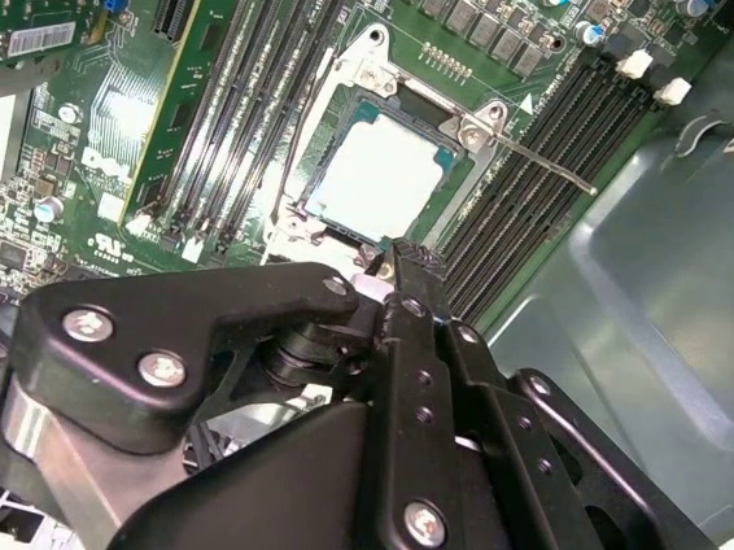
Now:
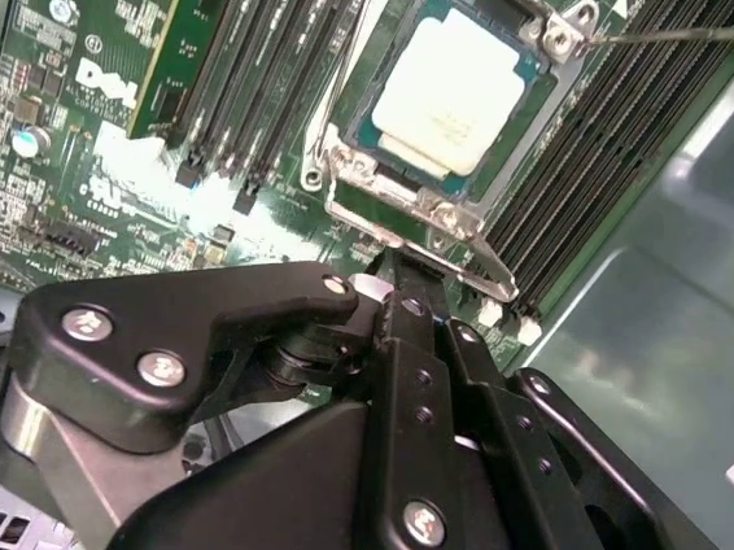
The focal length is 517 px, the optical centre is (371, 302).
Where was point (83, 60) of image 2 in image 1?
[86, 148]
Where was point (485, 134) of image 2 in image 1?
[412, 207]
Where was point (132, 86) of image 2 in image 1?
[126, 167]
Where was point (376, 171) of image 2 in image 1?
[324, 234]
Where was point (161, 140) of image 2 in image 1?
[148, 216]
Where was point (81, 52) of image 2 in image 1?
[84, 142]
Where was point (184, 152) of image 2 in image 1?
[166, 223]
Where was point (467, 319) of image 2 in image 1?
hidden
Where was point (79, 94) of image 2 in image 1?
[84, 172]
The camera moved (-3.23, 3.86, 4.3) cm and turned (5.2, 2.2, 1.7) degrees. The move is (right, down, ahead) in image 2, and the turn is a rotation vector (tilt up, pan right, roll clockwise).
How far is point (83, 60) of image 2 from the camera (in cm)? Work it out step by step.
In image 1: (86, 148)
Lens distortion: small
With the camera's turn undone = (86, 148) rotated by (-5.2, -2.2, -1.7) degrees = (62, 204)
Disparity in y = 204 − 60 = 144 px
Pixels from centre = 204 − 302 = -98 px
Depth = (focal length × move down − pixels from centre × move ahead) / disparity = (517 × 3.86 − (-98) × 4.3) / 144 = (1995.62 − (-421.4)) / 144 = 2417.02 / 144 = 16.8 cm
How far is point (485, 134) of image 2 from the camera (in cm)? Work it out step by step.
In image 1: (412, 207)
Lens distortion: small
With the camera's turn undone = (412, 207) rotated by (-5.2, -2.2, -1.7) degrees = (390, 254)
Disparity in y = 254 − 134 = 120 px
Pixels from centre = 254 − 302 = -48 px
Depth = (focal length × move down − pixels from centre × move ahead) / disparity = (517 × 3.86 − (-48) × 4.3) / 120 = (1995.62 − (-206.4)) / 120 = 2202.02 / 120 = 18.4 cm
